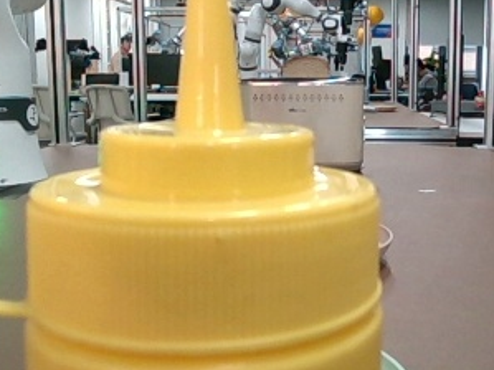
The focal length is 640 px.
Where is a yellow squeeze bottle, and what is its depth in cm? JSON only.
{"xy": [204, 334], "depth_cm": 8.6}
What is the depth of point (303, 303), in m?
0.091
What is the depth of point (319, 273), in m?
0.092
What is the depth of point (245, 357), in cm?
8.9
